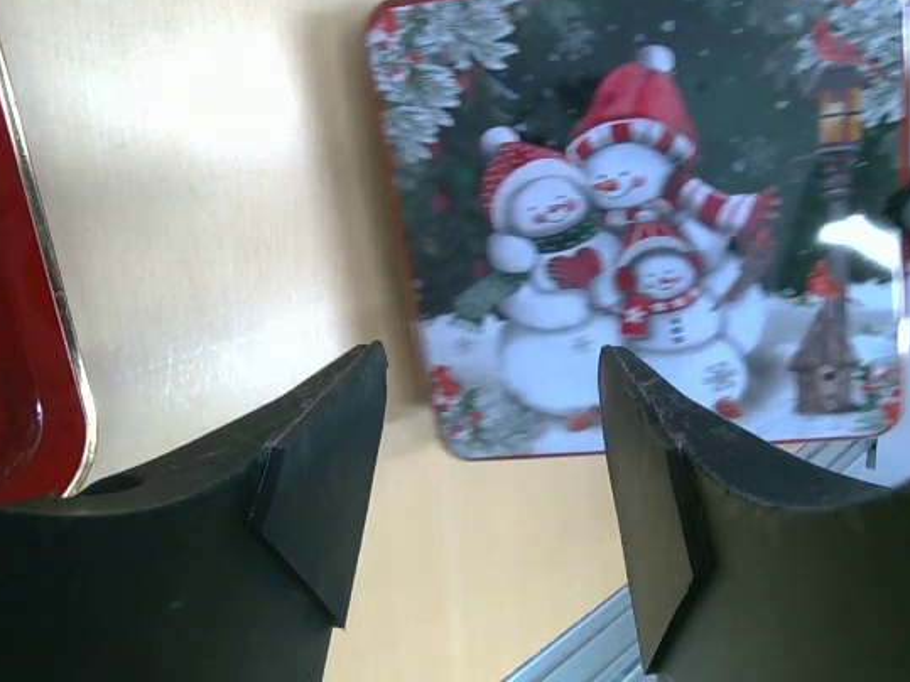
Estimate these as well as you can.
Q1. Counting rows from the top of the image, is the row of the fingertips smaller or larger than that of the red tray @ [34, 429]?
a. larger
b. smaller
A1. b

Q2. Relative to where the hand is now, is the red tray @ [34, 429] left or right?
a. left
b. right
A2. a

